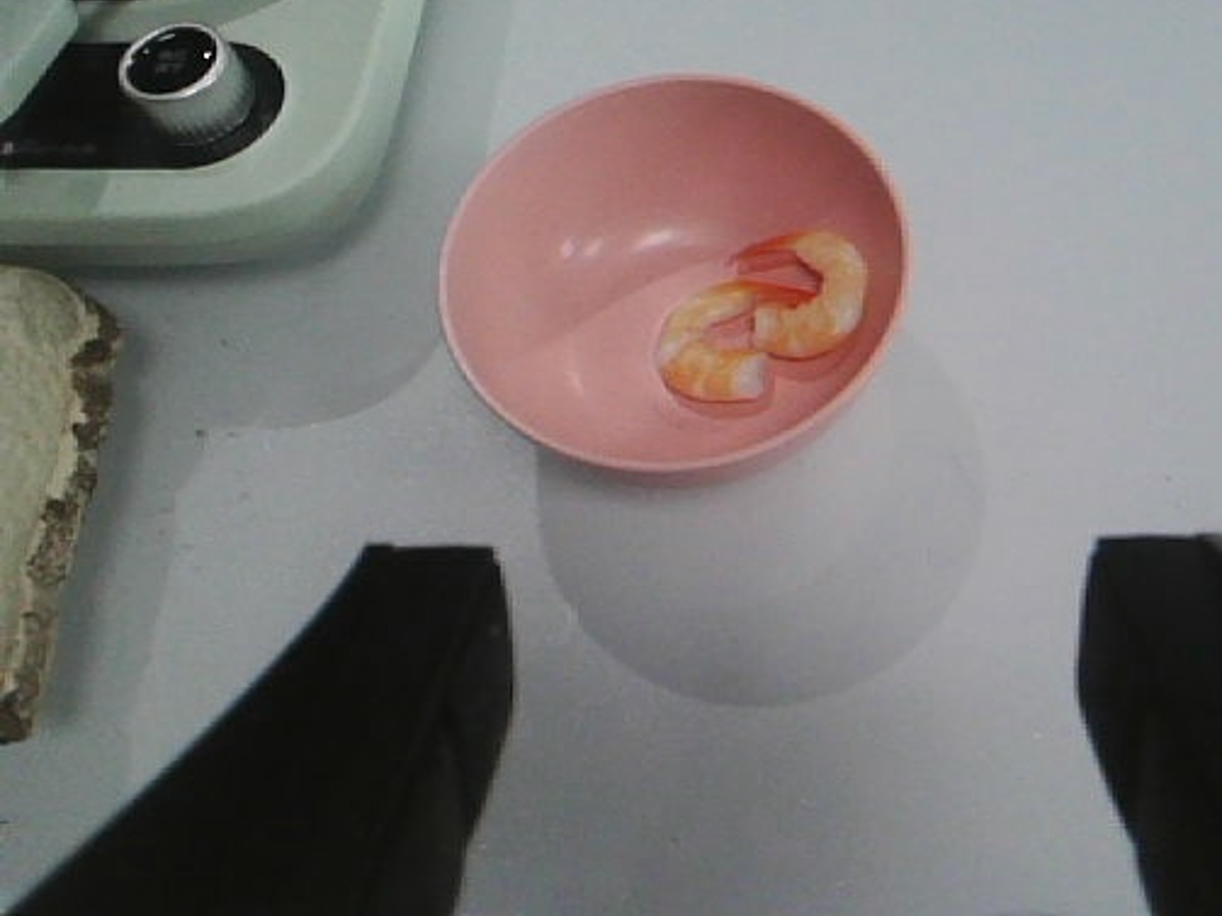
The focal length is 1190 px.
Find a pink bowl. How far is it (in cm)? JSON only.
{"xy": [618, 205], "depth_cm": 38.6}
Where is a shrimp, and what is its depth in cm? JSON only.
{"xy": [790, 331], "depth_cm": 36.6}
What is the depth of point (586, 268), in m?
0.383
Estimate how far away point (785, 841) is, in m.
0.312
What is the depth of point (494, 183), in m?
0.354
